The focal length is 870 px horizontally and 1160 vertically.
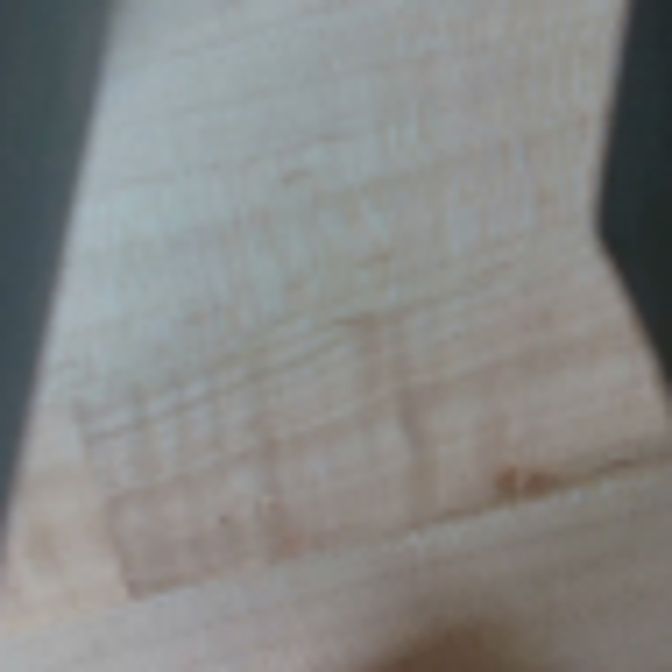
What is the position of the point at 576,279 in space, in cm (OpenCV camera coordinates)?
(3.3, -0.6, 12.3)

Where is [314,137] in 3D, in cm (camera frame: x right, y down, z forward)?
(-0.3, -1.9, 11.0)

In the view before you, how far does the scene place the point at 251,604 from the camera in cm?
14.5

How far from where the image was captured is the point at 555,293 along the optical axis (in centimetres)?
12.3

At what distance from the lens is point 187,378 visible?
0.12 meters

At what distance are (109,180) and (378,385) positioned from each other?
0.145 feet

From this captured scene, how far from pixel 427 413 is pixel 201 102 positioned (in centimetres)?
4.9

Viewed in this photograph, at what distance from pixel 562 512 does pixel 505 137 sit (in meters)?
0.05

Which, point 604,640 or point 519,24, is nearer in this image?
point 519,24

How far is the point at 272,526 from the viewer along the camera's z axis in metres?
0.14

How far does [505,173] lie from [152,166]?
0.05m

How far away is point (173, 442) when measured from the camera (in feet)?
0.42

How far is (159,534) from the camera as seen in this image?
0.14 meters

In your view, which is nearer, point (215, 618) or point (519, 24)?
point (519, 24)

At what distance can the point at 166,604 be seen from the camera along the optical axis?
5.64 inches

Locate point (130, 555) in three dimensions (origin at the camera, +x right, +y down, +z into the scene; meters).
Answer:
(-0.032, 0.026, 0.138)

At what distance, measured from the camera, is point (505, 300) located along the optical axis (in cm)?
12.3

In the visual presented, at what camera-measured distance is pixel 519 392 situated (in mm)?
130

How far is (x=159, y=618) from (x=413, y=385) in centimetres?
5.3
